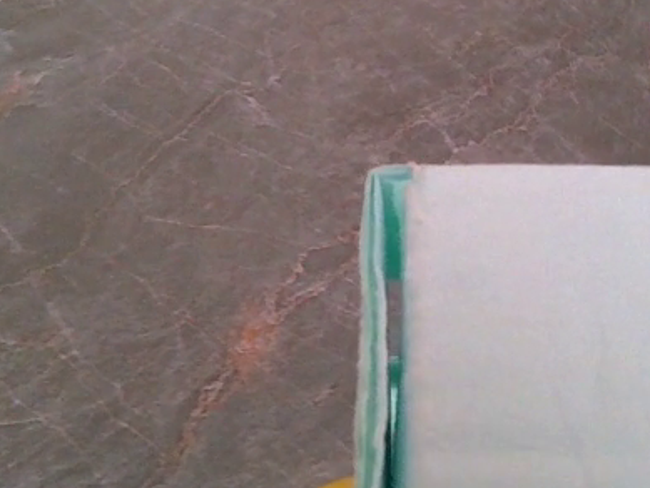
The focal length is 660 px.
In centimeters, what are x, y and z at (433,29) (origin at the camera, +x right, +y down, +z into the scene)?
(4.1, -8.1, 24.6)

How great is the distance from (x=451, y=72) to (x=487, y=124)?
0.086 feet

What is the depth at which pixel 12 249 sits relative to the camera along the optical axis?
0.539 feet

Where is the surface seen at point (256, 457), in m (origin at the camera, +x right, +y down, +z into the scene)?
(-0.015, 0.046, 0.144)

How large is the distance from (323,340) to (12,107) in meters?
0.109

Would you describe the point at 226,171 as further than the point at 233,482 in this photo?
Yes

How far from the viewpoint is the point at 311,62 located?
0.223 meters

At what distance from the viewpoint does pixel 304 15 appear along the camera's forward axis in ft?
0.778

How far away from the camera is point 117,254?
168 millimetres

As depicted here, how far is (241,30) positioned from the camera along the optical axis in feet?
0.742

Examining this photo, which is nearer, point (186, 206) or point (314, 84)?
point (186, 206)

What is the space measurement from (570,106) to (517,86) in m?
0.021

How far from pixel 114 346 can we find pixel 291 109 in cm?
9.3

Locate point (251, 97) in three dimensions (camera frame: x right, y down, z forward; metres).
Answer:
(-0.022, -0.046, 0.208)

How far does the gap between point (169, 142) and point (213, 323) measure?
6.0cm

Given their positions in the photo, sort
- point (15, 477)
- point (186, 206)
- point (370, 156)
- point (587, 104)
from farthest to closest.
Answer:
point (587, 104)
point (370, 156)
point (186, 206)
point (15, 477)

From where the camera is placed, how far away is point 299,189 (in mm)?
190

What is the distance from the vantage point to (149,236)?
0.566ft

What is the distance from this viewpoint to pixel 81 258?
166 millimetres

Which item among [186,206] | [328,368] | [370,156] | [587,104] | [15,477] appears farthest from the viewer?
[587,104]

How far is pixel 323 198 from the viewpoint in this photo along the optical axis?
0.189 metres

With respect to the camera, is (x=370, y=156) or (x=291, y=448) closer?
(x=291, y=448)
